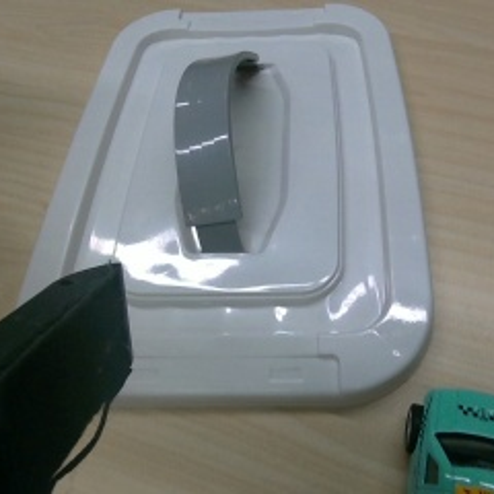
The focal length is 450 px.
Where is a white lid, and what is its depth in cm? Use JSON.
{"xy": [285, 324], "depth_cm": 17.5}
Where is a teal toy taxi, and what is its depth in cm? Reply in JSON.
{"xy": [470, 429], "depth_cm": 13.7}
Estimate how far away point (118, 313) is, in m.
0.083
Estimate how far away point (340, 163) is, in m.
0.217
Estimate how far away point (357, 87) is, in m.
0.247
